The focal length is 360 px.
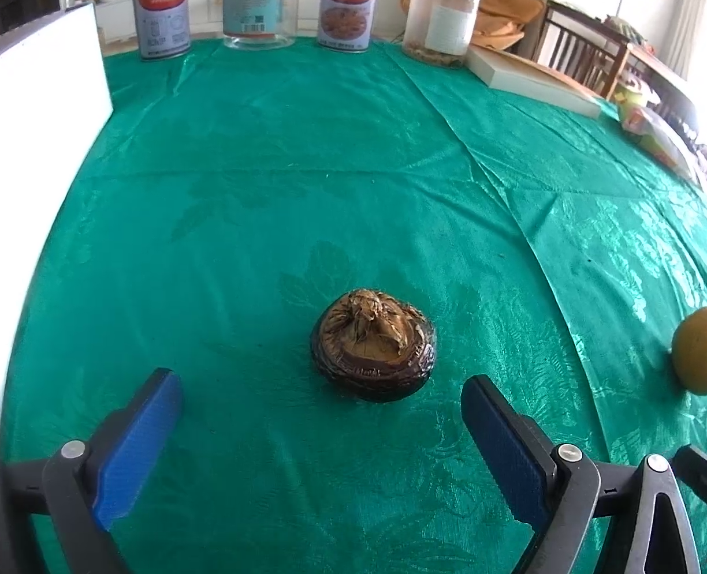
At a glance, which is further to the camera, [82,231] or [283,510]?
[82,231]

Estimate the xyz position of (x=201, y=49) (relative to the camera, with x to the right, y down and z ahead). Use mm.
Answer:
(-168, -273, 314)

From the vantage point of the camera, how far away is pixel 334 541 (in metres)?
0.09

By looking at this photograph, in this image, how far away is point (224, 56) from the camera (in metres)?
0.30

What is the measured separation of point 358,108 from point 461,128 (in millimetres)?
84

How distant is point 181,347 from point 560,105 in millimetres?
497

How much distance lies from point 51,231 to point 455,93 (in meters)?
0.35

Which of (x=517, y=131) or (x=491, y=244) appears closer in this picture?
(x=491, y=244)

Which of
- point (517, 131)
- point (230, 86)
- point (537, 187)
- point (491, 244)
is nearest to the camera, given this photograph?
point (491, 244)

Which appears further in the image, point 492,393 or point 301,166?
point 301,166

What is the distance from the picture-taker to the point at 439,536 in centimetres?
9.3

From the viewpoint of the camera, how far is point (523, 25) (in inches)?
61.00

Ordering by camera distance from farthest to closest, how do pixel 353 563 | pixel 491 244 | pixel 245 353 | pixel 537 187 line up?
1. pixel 537 187
2. pixel 491 244
3. pixel 245 353
4. pixel 353 563

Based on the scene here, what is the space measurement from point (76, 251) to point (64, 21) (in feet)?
0.48

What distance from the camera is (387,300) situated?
0.365 ft

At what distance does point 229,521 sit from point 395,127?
249mm

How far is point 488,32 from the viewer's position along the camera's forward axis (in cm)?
133.5

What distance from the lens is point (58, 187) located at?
14.3cm

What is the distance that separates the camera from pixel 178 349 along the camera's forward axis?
0.12 meters

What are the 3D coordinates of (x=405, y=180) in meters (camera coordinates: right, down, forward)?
(0.031, -0.061, 0.198)

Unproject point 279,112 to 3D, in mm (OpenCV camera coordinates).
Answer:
(-51, -125, 229)

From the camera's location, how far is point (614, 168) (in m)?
0.29

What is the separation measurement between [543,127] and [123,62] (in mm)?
469
